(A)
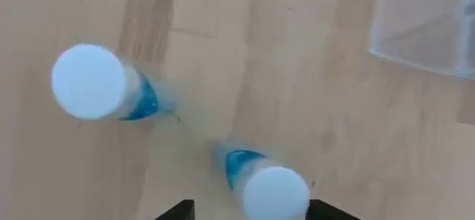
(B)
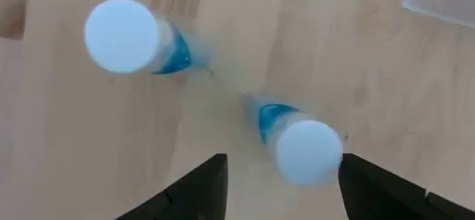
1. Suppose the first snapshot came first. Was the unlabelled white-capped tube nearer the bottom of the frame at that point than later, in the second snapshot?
yes
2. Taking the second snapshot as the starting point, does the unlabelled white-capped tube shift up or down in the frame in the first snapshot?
down
